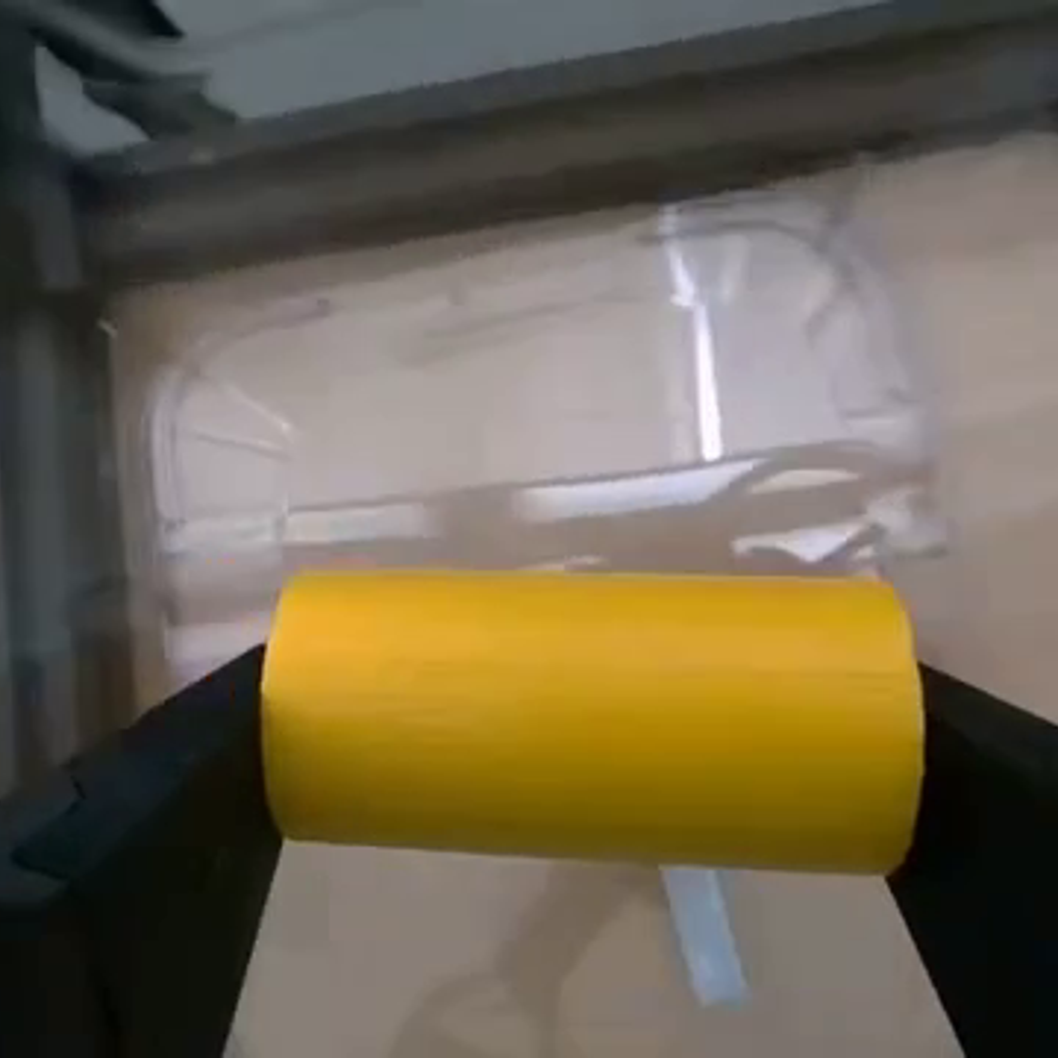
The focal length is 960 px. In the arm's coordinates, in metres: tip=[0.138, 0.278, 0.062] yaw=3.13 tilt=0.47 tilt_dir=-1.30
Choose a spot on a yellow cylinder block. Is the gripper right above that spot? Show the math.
Yellow cylinder block: pixel (589, 721)
Going straight down, the gripper lands at: (565, 705)
Error right in the picture ~ 0.003 m
Error up in the picture ~ 0.000 m
Picture right, in the arm's axes = (cos(yaw), sin(yaw)) = (cos(3.13), sin(3.13)) = (-1.000, 0.012)
Picture up, in the arm's axes = (-sin(yaw), cos(yaw)) = (-0.012, -1.000)
Move = error right * picture right + error up * picture up = 0.003 * (-1.000, 0.012) + 0.000 * (-0.012, -1.000) = (-0.003, 0.000) m
Target = tip + move = (0.138, 0.278) + (-0.003, 0.000) = (0.135, 0.278) m
Length of the move = sqrt((-0.003)**2 + 0.000**2) = 0.003 m
Lined up (within 0.02 m)? 0.003 < 0.02, so yes
